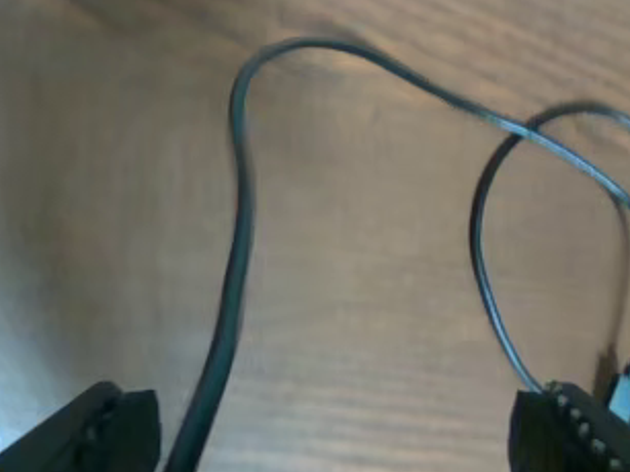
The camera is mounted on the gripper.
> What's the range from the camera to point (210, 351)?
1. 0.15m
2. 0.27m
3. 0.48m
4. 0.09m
2
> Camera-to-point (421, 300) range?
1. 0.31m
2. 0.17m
1
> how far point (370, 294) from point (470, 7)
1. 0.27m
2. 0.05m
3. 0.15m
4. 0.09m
3
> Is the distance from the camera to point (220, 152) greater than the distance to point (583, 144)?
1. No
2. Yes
1
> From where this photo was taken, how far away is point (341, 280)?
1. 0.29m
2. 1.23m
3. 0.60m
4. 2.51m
1
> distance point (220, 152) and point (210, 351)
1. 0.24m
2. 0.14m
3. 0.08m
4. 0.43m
3
